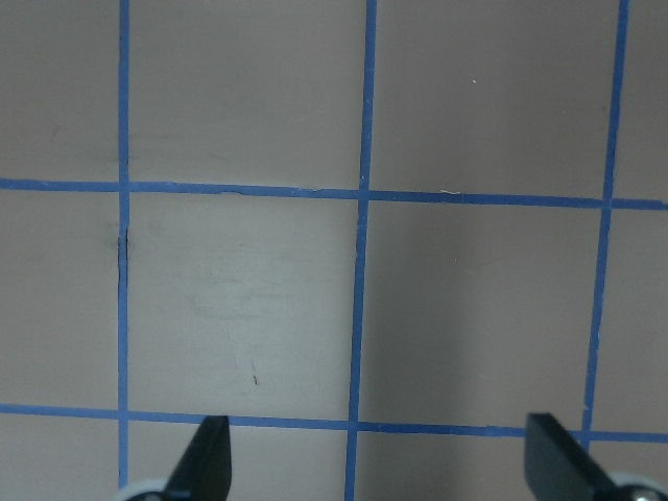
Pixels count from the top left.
The estimated depth of the point at (292, 142) from the camera is 47.9 centimeters.
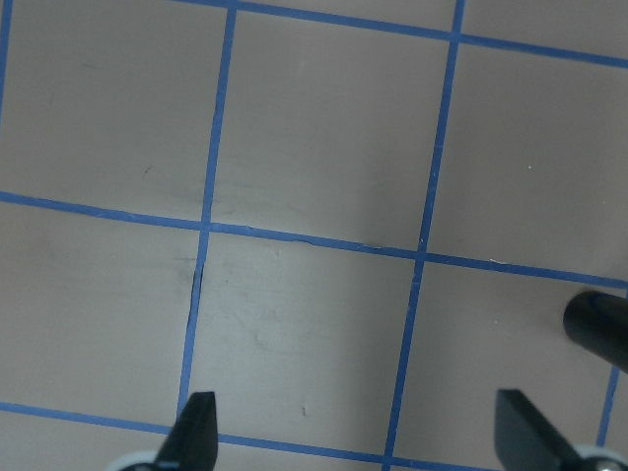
The estimated depth of the point at (141, 237) from the camera is 50.6 centimeters.
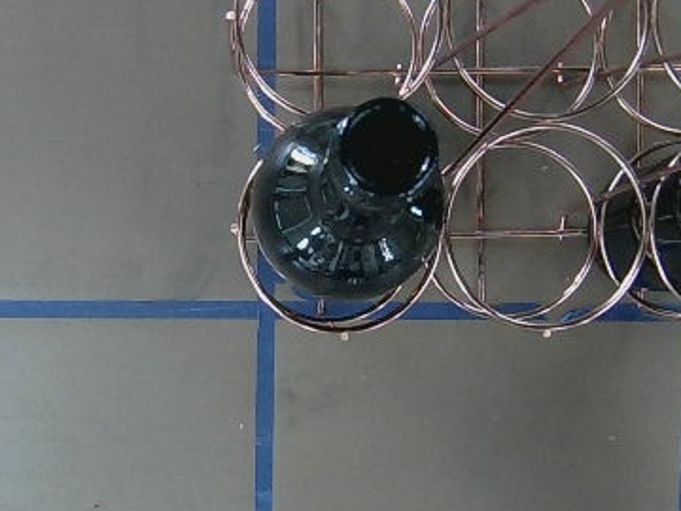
The estimated depth of the point at (538, 52) from the camera is 49.0 centimeters.
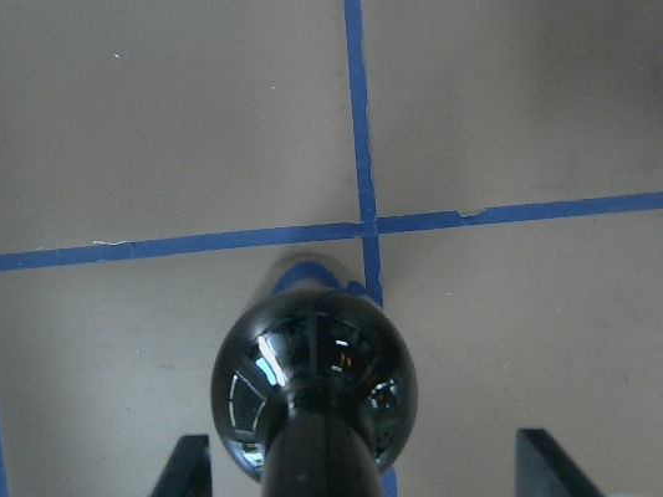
The estimated depth of the point at (627, 457) from the camera is 36.9 centimeters.
